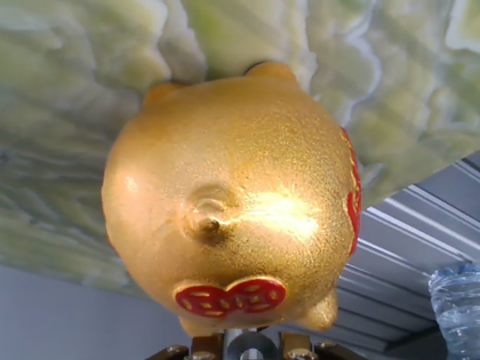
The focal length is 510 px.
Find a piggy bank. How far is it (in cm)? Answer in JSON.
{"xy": [232, 186], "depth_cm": 20.8}
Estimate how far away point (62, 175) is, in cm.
35.6
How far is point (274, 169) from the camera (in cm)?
21.2
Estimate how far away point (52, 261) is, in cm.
46.5
